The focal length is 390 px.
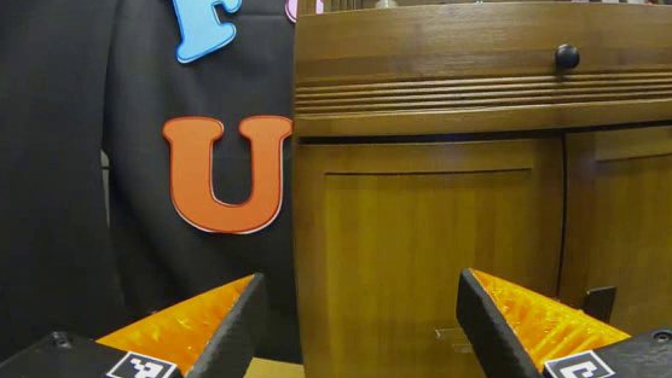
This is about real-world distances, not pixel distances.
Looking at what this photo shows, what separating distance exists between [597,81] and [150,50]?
0.872 m

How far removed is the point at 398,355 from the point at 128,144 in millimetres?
709

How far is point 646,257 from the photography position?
0.311 metres

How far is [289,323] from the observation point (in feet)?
2.706

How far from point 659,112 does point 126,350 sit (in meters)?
0.453

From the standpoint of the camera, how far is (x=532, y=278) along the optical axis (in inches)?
13.81

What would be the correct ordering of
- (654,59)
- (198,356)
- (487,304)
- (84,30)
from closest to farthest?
1. (198,356)
2. (487,304)
3. (654,59)
4. (84,30)

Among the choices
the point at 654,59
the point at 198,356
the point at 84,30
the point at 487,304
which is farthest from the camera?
the point at 84,30

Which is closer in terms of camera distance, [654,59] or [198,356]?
[198,356]

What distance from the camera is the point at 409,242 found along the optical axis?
14.42 inches

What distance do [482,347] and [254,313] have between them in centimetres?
8.3

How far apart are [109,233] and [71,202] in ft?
0.395

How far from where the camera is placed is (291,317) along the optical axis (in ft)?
2.694

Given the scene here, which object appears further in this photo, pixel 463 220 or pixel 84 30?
pixel 84 30

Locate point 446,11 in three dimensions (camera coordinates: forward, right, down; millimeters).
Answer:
(332, 109, -197)

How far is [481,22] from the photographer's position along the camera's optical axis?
0.325m

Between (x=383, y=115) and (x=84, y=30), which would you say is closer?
(x=383, y=115)

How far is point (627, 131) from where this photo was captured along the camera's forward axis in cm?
30.6

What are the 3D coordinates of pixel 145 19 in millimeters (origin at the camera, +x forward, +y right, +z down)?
(764, -473, -427)

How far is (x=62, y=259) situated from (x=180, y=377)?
0.790m

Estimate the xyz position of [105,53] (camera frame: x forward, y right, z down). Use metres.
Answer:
(0.722, -0.538, -0.312)

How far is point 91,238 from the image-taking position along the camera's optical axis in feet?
2.362

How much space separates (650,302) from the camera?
309 mm
